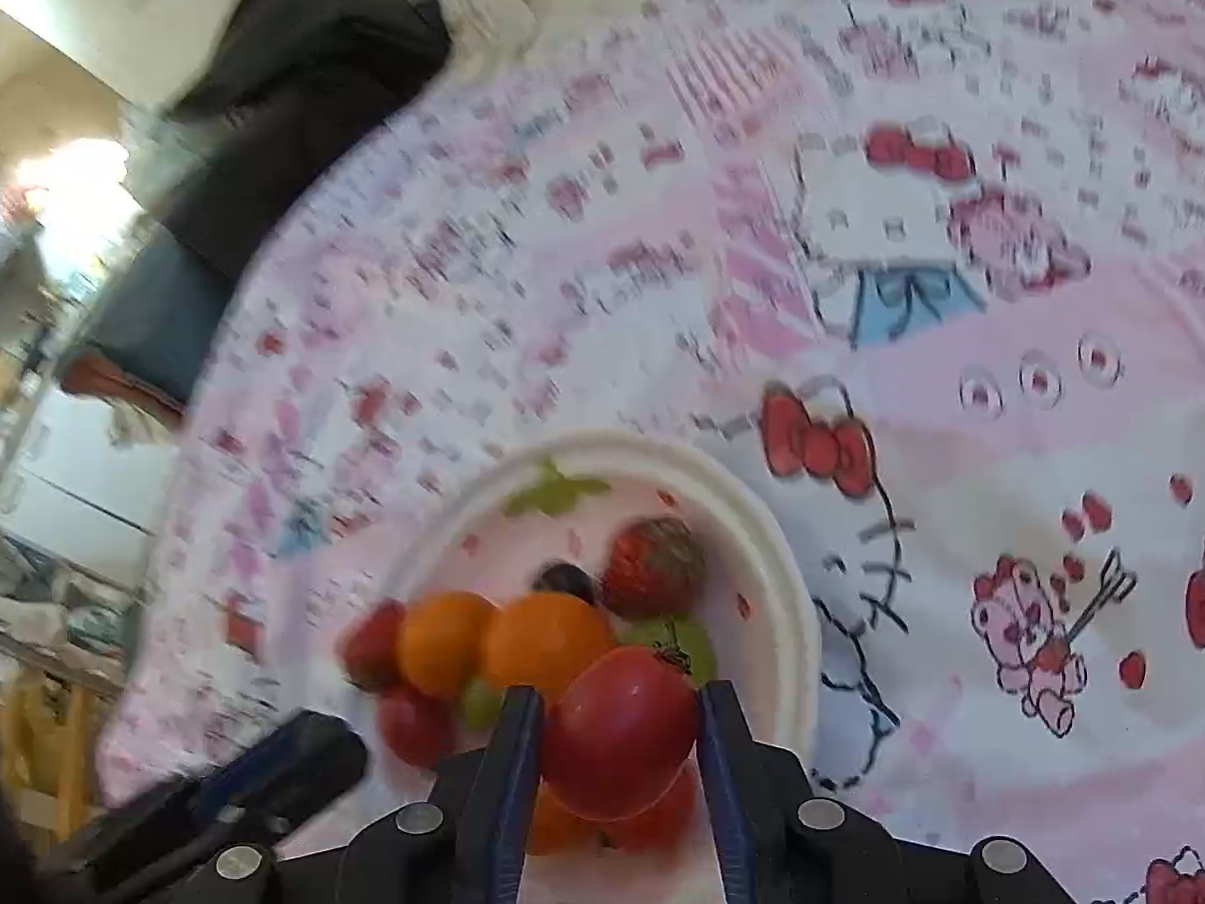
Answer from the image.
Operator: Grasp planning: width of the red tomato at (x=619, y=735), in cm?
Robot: 2.8 centimetres
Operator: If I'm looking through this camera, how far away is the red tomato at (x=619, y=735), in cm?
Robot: 11.2 centimetres
